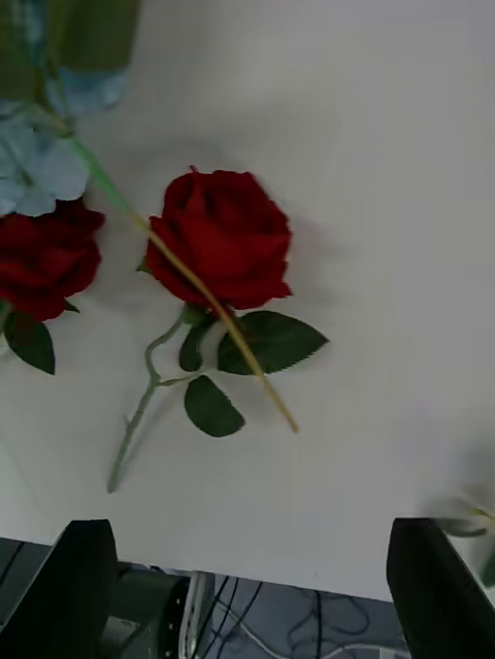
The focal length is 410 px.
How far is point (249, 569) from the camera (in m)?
0.379
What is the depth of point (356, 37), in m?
0.193
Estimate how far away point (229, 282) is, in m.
0.203
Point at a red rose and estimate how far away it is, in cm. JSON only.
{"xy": [232, 234], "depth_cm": 18.9}
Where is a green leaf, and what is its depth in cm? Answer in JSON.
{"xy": [203, 404], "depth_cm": 25.9}
